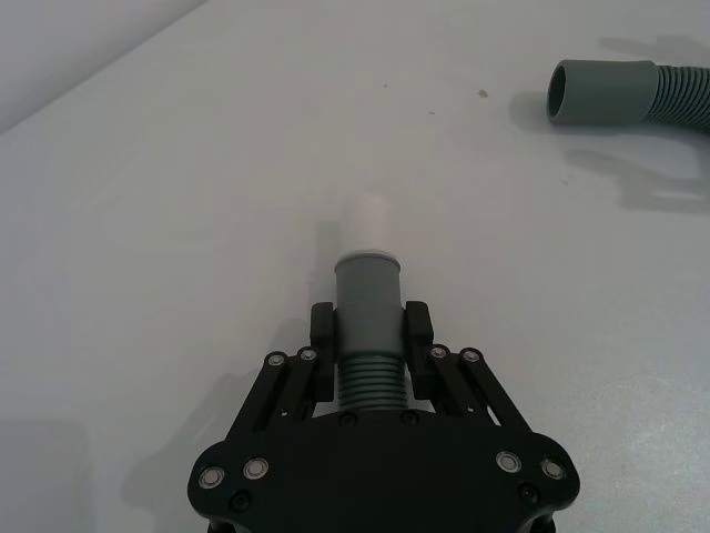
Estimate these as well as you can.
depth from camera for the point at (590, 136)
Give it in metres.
~0.214 metres
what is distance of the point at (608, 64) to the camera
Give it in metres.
~0.197 metres
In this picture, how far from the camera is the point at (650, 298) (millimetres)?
~175 millimetres
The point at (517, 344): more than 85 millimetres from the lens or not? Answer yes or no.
Yes
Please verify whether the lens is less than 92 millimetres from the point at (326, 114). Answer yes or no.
No
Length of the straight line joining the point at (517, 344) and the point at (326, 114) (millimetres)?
~144 millimetres
